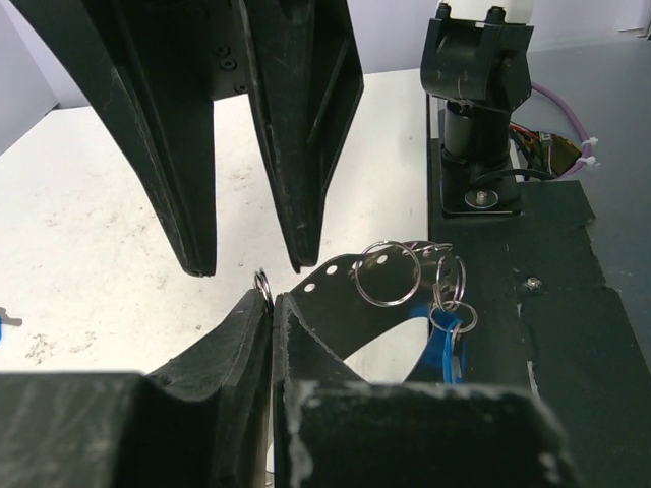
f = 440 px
### What depth would a depth sensor at the camera report for the spot at pixel (547, 242)?
That's 15.5 in.

### Between the spot at pixel (25, 81) and the spot at pixel (391, 117), which is at greater depth?
The more distant is the spot at pixel (25, 81).

### Now find how far the spot at pixel (520, 81) is from the spot at pixel (25, 81).
Best guess: 33.8 in.

### whats closer to the camera the spot at pixel (643, 259) or the spot at pixel (59, 281)
The spot at pixel (643, 259), by the look of it.

### What is the depth separation between the spot at pixel (606, 405) and the spot at pixel (520, 81), the farther of the two?
Close to 4.0 in.

### Please estimate how far the spot at pixel (547, 242) lies from the spot at pixel (606, 405).
Approximately 5.8 in.

### Give the 3D distance separating the spot at pixel (643, 259) and the spot at pixel (59, 281).
Somewhere around 21.6 in.

